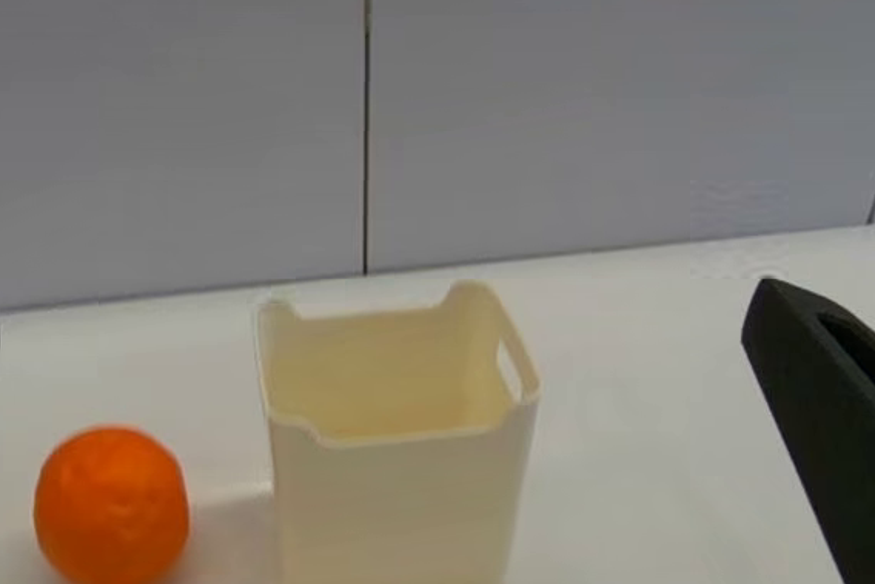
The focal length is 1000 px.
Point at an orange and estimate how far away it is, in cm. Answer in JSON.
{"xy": [111, 510], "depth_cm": 45.1}
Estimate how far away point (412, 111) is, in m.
0.665
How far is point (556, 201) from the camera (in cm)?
72.3
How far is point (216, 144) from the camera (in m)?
0.656
